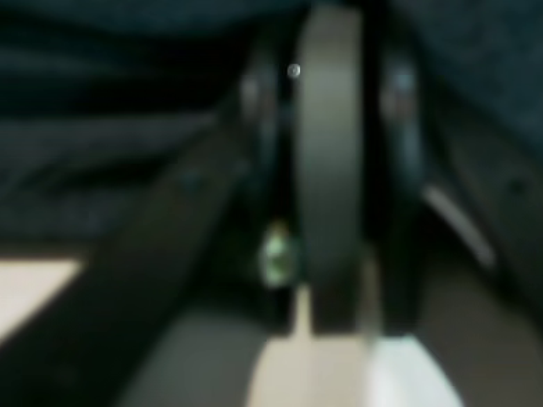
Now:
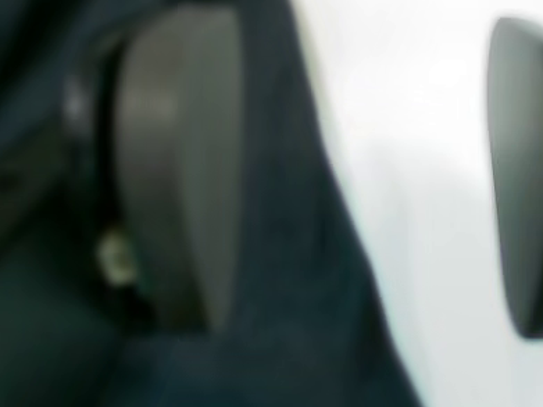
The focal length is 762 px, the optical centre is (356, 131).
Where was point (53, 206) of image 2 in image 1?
on the gripper
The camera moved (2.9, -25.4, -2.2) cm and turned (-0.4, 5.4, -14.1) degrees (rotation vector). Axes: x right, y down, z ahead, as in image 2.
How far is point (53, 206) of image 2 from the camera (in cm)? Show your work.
In image 1: it moves with the camera, so can't triangulate
Depth ~ 8.1 cm
